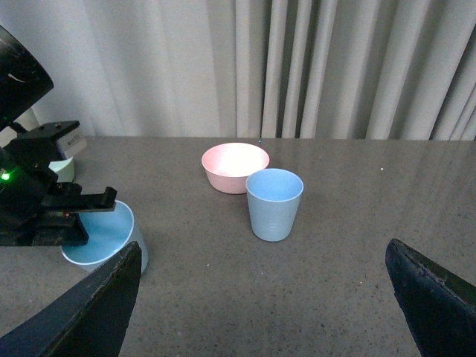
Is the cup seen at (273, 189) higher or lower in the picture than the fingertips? Higher.
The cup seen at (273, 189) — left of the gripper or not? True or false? false
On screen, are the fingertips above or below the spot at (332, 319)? Above.
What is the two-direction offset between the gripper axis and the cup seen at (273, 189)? Right: 42 mm and down: 158 mm.
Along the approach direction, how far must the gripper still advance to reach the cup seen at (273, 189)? Approx. 296 mm.
